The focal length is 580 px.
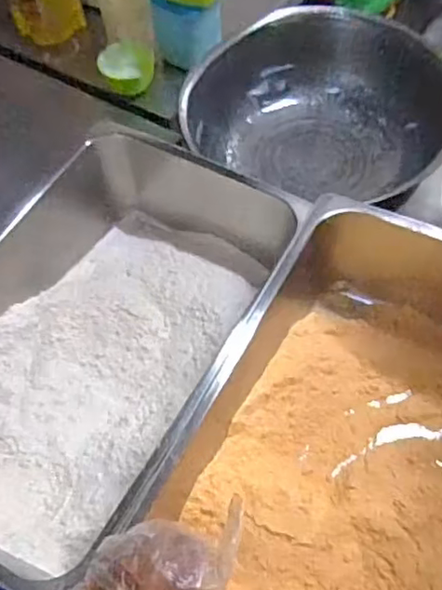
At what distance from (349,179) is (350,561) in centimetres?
53.6

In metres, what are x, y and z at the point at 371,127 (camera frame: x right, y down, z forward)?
(0.234, -0.252, 0.946)

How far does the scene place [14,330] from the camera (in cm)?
74.5

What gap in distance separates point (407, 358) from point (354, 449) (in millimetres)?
137

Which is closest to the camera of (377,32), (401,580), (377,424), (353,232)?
(401,580)

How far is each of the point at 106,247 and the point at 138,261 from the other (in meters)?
0.055

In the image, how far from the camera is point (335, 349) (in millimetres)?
738

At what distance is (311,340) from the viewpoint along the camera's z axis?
740 millimetres

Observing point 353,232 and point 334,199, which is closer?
point 334,199

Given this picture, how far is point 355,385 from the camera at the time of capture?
0.722 m

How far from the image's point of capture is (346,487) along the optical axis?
2.093 feet

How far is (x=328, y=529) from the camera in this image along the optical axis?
614mm

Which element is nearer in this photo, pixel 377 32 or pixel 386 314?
pixel 386 314

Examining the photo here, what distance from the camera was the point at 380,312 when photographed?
0.772 meters

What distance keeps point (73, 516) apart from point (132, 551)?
193mm

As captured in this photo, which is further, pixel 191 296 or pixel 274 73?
pixel 274 73

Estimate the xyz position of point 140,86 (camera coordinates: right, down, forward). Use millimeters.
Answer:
(-129, -327, 998)

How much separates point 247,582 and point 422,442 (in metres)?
0.275

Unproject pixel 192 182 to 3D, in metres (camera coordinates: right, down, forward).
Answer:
(-0.040, -0.149, 0.840)

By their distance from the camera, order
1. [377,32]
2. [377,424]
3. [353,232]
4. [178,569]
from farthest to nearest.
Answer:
[377,32], [353,232], [377,424], [178,569]

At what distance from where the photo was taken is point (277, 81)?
97.0 centimetres

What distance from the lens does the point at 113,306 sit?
770 mm

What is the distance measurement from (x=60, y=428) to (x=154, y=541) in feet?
0.927
